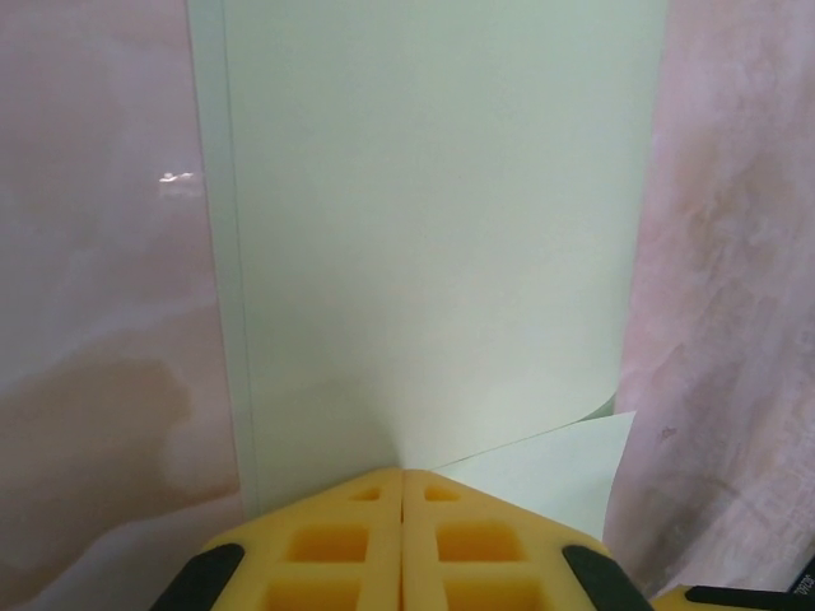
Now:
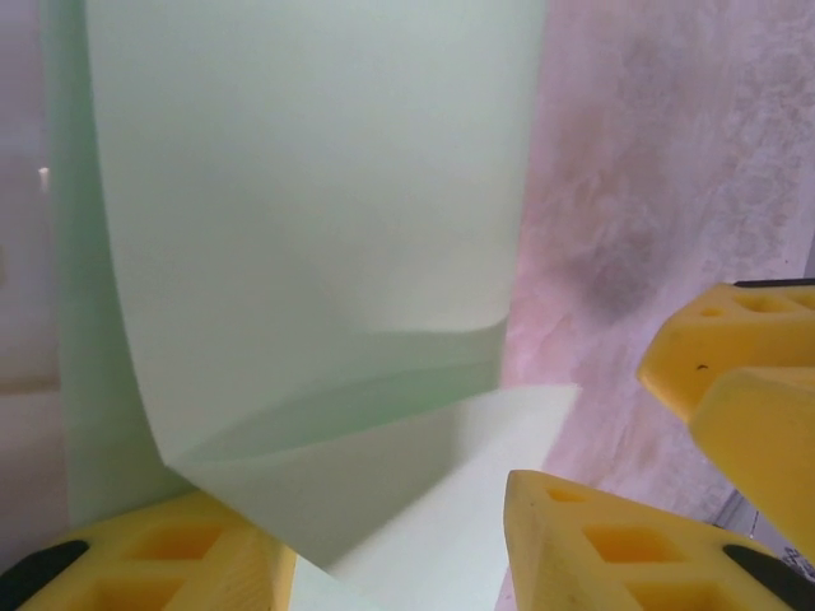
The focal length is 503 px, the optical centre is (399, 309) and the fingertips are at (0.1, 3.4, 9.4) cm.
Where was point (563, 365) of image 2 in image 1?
[676, 393]
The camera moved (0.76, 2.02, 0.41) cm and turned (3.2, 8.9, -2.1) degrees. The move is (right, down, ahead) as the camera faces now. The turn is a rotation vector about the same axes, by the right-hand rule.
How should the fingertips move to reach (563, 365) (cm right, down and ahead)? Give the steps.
Same point in image 1: (676, 393)
Lens distortion: small
Without the rotation = (676, 393) rotated by (-3.2, -8.9, 2.1) degrees = (580, 424)
Disparity in y = 424 - 365 = 59 px
Pixels from centre = 424 - 309 = 115 px
Depth = (focal length · move down - pixels from centre · move ahead) / disparity = (503 · 2.02 - 115 · 0.41) / 59 = (1016.06 - 47.15) / 59 = 968.91 / 59 = 16.4 cm
Right of the camera = (x - centre x) · depth / focal length = (563 - 399) · 16.4 / 503 = 5.3 cm
Down from the camera = (y - centre y) · depth / focal length = (365 - 309) · 16.4 / 503 = 1.8 cm
Offset = (right, down, depth) - fingertips = (5.3, 1.8, 16.4) - (0.1, 3.4, 9.4) = (5.2, -1.6, 7.0) cm
Would the fingertips close on that exact spot? no
